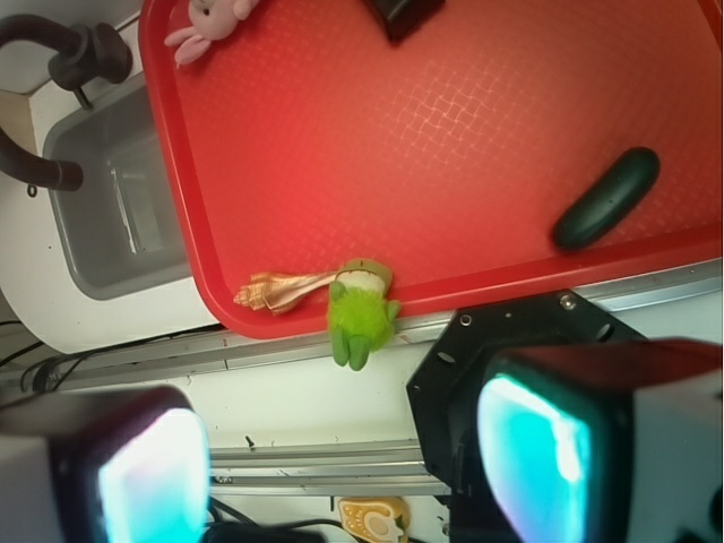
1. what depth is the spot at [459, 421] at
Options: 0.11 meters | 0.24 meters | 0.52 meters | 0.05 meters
0.24 meters
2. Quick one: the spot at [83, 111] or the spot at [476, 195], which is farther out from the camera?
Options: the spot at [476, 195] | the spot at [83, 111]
the spot at [83, 111]
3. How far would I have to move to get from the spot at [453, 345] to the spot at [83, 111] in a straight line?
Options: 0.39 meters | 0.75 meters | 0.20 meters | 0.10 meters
0.39 meters
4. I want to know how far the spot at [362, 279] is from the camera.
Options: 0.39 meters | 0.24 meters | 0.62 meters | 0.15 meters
0.24 meters
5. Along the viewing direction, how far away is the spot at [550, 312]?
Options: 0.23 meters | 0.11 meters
0.23 meters
